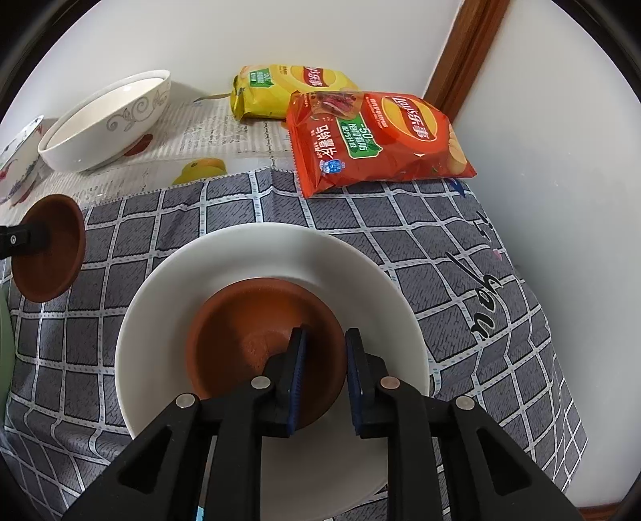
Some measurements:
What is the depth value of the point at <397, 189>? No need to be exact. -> 22 cm
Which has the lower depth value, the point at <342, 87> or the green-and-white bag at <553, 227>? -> not in frame
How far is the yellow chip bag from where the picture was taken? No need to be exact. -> 22 cm
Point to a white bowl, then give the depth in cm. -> <280, 256>, 11 cm
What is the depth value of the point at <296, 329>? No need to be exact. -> 11 cm
